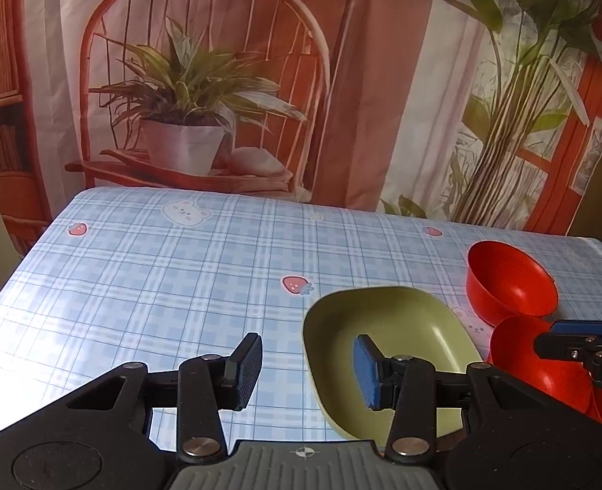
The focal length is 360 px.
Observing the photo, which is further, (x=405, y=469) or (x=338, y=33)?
(x=338, y=33)

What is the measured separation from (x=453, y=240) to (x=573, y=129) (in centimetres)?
32.8

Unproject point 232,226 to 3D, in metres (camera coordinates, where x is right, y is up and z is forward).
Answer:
(-0.083, 0.023, 0.424)

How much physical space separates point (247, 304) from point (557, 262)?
481mm

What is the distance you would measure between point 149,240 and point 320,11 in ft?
1.219

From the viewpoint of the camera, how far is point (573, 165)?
49.9 cm

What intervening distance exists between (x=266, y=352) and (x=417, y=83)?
0.424 metres

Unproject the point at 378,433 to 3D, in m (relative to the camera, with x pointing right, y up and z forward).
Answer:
(0.059, -0.144, 0.242)

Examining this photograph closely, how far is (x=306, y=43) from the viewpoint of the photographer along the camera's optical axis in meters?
0.441

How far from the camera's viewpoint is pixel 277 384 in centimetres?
26.9

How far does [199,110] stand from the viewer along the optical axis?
0.506 m

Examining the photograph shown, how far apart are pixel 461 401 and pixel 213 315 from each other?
26.1 centimetres

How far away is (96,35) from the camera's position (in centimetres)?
42.5

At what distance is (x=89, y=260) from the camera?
34.4 cm

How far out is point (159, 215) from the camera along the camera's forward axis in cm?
42.2

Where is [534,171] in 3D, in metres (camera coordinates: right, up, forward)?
(0.408, 0.133, 0.519)

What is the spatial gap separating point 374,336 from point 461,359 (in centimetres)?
8.4

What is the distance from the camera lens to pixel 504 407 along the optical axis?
7.3cm

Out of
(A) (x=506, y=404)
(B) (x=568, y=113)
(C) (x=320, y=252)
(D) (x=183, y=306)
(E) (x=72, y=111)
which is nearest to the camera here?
(A) (x=506, y=404)

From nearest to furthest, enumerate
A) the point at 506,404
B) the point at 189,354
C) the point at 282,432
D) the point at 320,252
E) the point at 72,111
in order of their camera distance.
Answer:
the point at 506,404 < the point at 282,432 < the point at 189,354 < the point at 320,252 < the point at 72,111

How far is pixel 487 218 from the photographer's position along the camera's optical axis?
595 mm

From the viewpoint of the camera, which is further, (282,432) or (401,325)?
(401,325)

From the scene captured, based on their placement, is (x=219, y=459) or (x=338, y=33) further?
(x=338, y=33)
